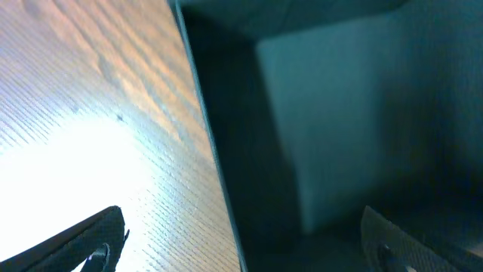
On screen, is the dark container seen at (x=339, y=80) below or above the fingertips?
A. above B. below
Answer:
A
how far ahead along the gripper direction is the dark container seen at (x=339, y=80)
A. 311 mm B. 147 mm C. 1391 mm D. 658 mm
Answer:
B
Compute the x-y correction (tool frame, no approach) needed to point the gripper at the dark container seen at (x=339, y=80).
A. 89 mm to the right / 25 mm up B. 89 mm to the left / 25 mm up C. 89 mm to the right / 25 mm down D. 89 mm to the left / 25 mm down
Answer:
A
